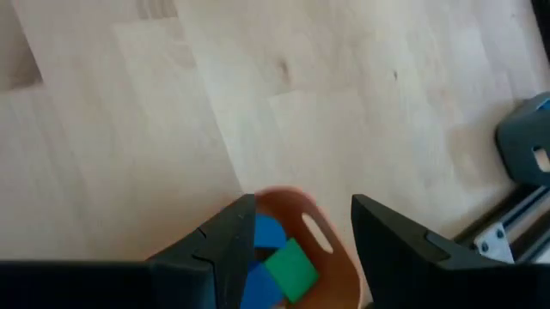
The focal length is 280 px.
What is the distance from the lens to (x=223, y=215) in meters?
0.084

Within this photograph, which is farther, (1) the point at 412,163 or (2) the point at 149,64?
(1) the point at 412,163

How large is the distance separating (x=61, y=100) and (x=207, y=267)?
179mm

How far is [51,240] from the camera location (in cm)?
16.6

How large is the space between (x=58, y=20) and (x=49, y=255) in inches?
5.79

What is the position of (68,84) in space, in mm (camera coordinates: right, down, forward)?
(-133, -45, 177)

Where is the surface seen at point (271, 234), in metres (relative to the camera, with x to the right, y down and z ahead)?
(-0.003, 0.052, 0.184)

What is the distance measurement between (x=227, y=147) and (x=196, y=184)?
37 millimetres

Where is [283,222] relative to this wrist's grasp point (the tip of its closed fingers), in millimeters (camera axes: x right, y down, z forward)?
(-6, 30, 92)

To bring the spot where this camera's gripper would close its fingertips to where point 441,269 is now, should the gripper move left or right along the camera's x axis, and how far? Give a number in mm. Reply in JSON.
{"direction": "right", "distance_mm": 23}

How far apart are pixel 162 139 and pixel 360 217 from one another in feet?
0.503

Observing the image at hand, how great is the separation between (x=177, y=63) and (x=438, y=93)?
11.45 inches

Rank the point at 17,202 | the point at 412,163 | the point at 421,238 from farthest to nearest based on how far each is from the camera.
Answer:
the point at 412,163, the point at 17,202, the point at 421,238

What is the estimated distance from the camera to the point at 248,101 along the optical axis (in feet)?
0.745

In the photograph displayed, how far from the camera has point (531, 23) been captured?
435 mm

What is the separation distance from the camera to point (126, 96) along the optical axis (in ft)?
0.625

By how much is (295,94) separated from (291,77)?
0.015 metres

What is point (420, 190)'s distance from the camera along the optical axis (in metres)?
0.299

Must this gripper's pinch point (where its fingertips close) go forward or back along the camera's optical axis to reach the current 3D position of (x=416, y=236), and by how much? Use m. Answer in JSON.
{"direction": "back", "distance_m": 0.038}

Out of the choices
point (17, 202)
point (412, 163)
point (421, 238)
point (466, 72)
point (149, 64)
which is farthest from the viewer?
point (466, 72)

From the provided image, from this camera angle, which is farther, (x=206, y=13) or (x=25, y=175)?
(x=206, y=13)

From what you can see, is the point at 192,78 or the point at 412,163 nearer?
the point at 192,78

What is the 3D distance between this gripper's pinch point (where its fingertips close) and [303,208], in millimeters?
79

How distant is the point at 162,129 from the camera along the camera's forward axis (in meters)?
0.198

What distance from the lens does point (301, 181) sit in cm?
24.1

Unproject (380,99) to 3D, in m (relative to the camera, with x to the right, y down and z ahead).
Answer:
(0.107, -0.057, 0.287)

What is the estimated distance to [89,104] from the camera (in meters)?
0.181
